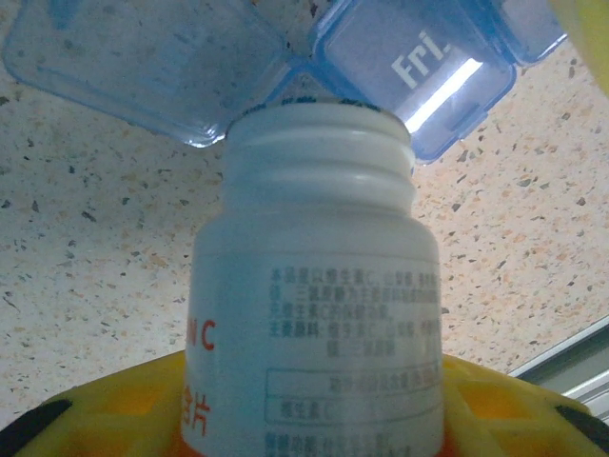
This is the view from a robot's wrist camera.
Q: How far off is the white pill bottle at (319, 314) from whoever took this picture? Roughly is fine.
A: Approx. 6 centimetres
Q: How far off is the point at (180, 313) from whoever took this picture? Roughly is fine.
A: Approx. 14 centimetres
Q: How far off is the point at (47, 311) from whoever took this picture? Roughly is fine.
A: Approx. 13 centimetres
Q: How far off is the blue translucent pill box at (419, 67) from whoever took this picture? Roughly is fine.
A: Approx. 8 centimetres
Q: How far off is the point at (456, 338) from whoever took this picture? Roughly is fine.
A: Approx. 16 centimetres
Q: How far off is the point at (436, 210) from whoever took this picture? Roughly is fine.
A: Approx. 12 centimetres
